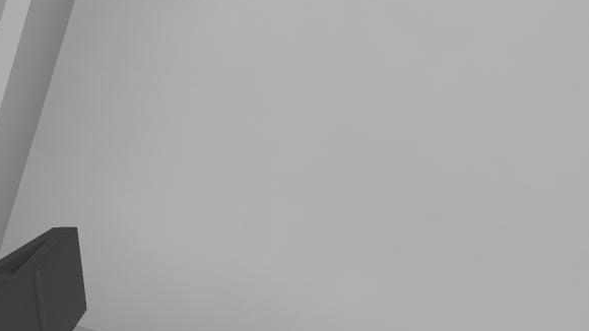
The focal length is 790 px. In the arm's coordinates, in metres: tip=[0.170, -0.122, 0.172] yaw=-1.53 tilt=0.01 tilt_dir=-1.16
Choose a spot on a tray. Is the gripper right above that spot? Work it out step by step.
Tray: pixel (375, 115)
Going straight down, the gripper lands at: (357, 144)
Offset right in the picture ≈ 0.005 m
Offset up in the picture ≈ 0.008 m
Picture right, in the arm's axes = (cos(yaw), sin(yaw)) = (cos(-1.53), sin(-1.53)) = (0.041, -0.999)
Picture up, in the arm's axes = (-sin(yaw), cos(yaw)) = (0.999, 0.041)
Move = offset right × picture right + offset up × picture up = 0.005 × (0.041, -0.999) + 0.008 × (0.999, 0.041) = (0.008, -0.005) m
Target = tip + move = (0.170, -0.122) + (0.008, -0.005) = (0.178, -0.127) m
Length of the move = √(0.008² + (-0.005)²) = 0.009 m
Lined up (within 0.02 m)? 0.009 < 0.02, so yes
